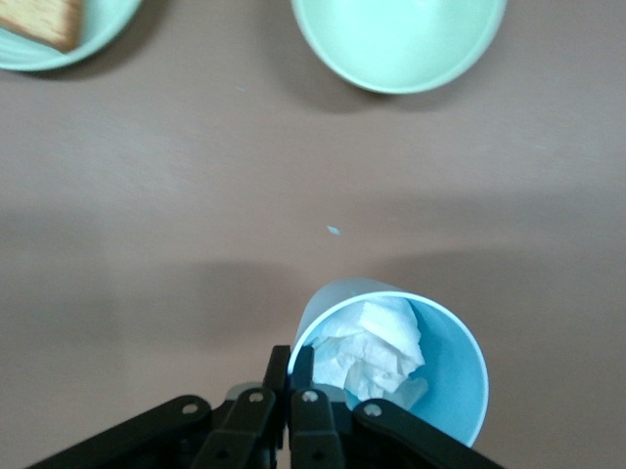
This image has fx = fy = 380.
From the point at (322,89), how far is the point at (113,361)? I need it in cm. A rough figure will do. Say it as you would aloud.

twenty-nine centimetres

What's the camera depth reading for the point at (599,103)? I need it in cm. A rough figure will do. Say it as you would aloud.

thirty centimetres

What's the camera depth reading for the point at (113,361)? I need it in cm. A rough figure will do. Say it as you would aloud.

thirty-two centimetres

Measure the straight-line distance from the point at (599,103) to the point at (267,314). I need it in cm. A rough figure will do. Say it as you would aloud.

thirty-two centimetres

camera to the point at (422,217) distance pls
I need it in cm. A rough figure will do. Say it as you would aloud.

thirty-one centimetres

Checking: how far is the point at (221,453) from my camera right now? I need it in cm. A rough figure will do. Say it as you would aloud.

nine centimetres

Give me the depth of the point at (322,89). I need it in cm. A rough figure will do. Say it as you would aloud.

twenty-nine centimetres

